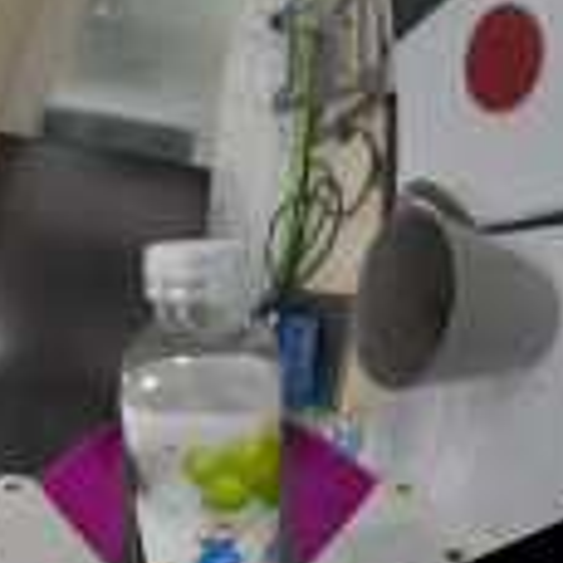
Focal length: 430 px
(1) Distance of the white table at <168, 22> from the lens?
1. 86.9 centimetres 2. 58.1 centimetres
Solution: 2
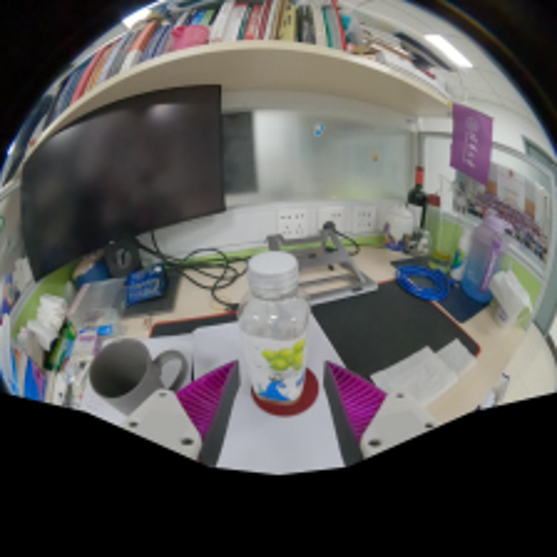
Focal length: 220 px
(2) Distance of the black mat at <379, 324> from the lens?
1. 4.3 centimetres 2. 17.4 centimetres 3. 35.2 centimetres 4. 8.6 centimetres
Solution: 3
